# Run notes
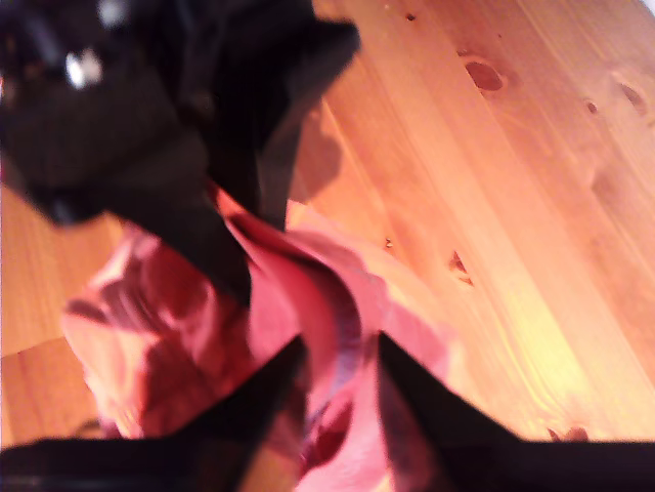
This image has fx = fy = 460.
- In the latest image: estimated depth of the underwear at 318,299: 129 millimetres
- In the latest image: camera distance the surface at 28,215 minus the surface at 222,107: 219 millimetres
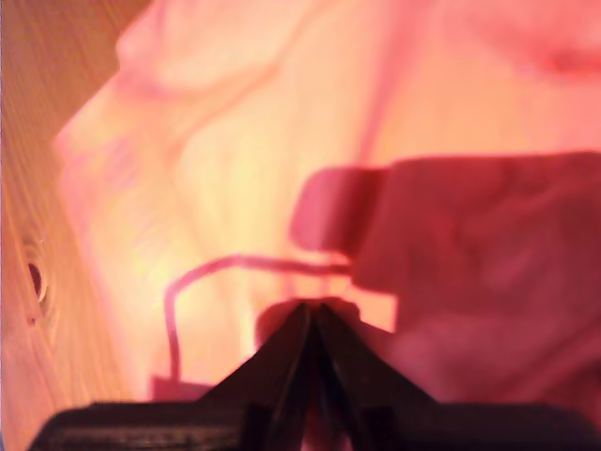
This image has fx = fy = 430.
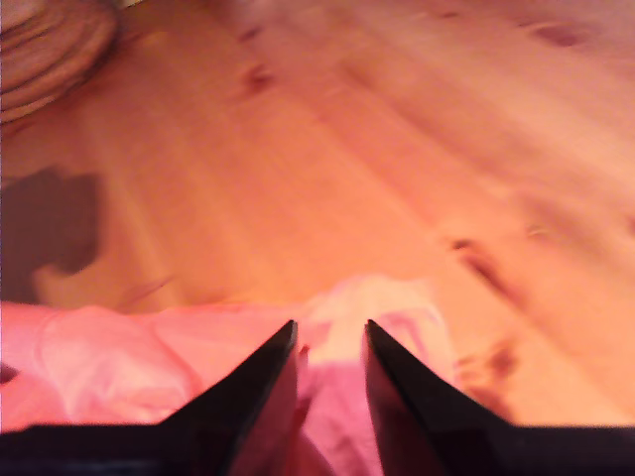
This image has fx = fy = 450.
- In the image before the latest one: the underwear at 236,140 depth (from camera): 152 millimetres
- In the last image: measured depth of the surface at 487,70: 338 millimetres
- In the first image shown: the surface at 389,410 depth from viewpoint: 111 millimetres
